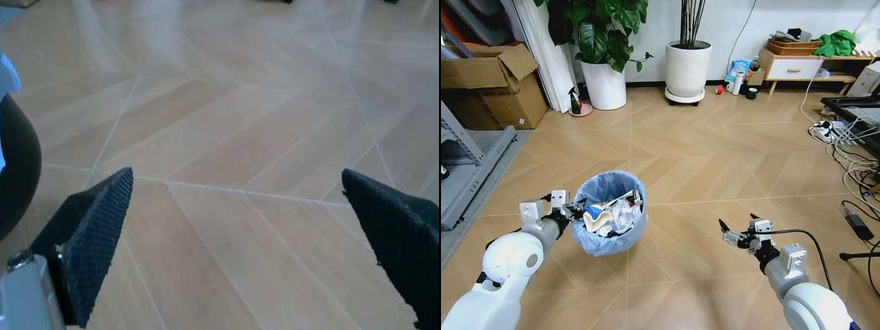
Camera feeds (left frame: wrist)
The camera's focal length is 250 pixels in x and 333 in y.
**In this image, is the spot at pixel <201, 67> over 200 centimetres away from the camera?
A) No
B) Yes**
A)

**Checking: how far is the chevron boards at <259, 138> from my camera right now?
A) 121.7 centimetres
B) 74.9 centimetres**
B)

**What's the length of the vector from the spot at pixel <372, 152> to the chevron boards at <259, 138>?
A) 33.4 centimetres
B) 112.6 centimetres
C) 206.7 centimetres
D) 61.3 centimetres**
A)

